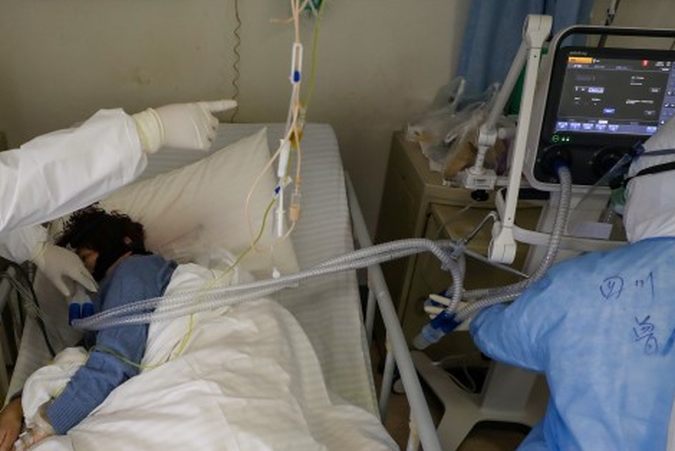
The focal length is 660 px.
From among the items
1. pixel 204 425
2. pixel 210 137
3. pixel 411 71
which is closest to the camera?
pixel 204 425

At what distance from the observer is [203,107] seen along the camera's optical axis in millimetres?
1415

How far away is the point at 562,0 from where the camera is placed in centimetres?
231

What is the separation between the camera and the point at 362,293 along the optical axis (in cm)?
277

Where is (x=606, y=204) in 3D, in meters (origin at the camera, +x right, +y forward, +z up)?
(0.67, 1.94, 0.04)

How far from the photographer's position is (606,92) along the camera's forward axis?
1.75 m

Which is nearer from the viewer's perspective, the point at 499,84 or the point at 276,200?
the point at 276,200

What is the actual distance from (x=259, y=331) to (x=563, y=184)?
30.6 inches

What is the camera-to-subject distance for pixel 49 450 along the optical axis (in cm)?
106

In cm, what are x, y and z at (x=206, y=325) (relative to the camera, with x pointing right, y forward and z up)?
(-29, 143, -22)

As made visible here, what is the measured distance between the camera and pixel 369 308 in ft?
6.56

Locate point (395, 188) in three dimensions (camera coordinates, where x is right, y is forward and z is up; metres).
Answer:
(0.20, 2.65, 0.13)

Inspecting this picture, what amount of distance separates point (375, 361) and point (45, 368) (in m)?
1.60

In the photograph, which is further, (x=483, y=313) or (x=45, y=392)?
(x=483, y=313)

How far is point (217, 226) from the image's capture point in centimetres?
202

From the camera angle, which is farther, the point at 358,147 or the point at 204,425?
the point at 358,147

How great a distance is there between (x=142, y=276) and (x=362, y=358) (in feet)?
2.08

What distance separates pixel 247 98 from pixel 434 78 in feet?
2.29

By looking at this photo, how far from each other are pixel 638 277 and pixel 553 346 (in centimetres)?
19

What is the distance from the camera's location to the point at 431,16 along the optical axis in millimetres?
2572

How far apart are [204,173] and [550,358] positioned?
1.16 m

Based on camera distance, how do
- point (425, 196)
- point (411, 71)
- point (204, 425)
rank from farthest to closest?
1. point (411, 71)
2. point (425, 196)
3. point (204, 425)

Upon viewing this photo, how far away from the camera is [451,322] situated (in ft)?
5.37
